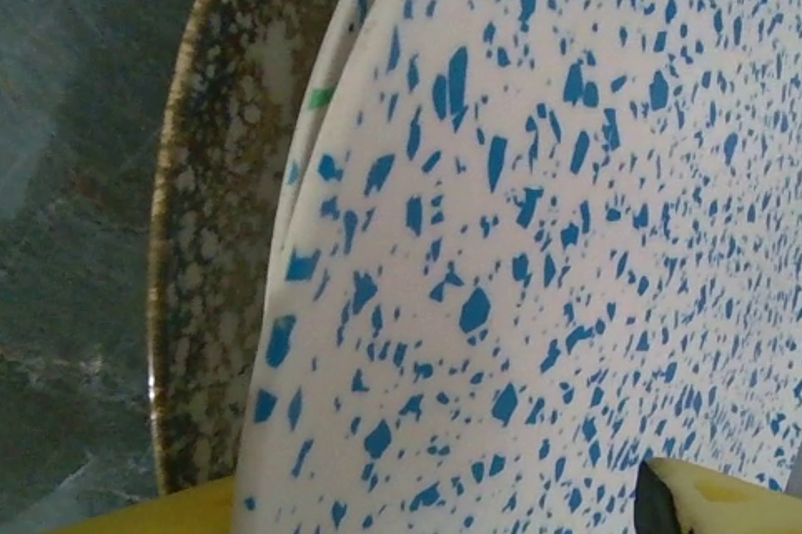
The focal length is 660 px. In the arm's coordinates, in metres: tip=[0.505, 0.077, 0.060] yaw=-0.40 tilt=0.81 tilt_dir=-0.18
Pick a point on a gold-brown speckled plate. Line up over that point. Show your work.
Gold-brown speckled plate: at (213, 235)
Where the gripper would land: (431, 470)
Error right in the picture ~ -0.022 m
Error up in the picture ~ 0.039 m
Picture right, in the arm's axes = (cos(yaw), sin(yaw)) = (cos(-0.40), sin(-0.40)) = (0.921, -0.389)
Picture up, in the arm's axes = (-sin(yaw), cos(yaw)) = (0.389, 0.921)
Move = error right * picture right + error up * picture up = -0.022 * (0.921, -0.389) + 0.039 * (0.389, 0.921) = (-0.005, 0.044) m
Target = tip + move = (0.505, 0.077) + (-0.005, 0.044) = (0.500, 0.121) m
Distance to move = sqrt((-0.005)**2 + 0.044**2) = 0.044 m
Lined up before moving (within 0.02 m)? 0.044 >= 0.02, so no
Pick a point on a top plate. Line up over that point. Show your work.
Top plate: at (606, 185)
Where the gripper would land: (431, 470)
Error right in the picture ~ 0.051 m
Error up in the picture ~ 0.036 m
Picture right, in the arm's axes = (cos(yaw), sin(yaw)) = (cos(-0.40), sin(-0.40)) = (0.921, -0.389)
Picture up, in the arm's axes = (-sin(yaw), cos(yaw)) = (0.389, 0.921)
Move = error right * picture right + error up * picture up = 0.051 * (0.921, -0.389) + 0.036 * (0.389, 0.921) = (0.061, 0.013) m
Target = tip + move = (0.505, 0.077) + (0.061, 0.013) = (0.566, 0.090) m
Distance to move = sqrt(0.061**2 + 0.013**2) = 0.062 m
Lined up before moving (within 0.02 m)? 0.062 >= 0.02, so no
